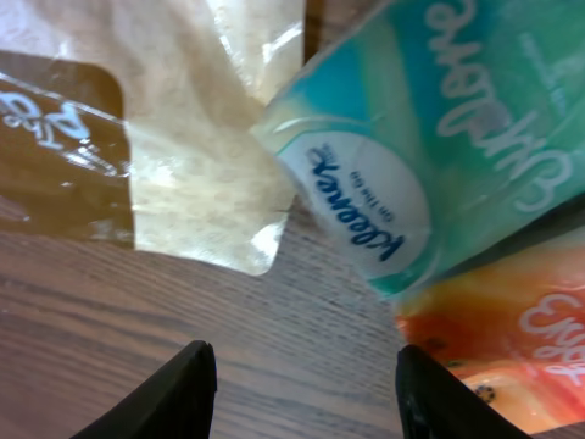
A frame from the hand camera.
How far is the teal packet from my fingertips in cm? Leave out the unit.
6.8
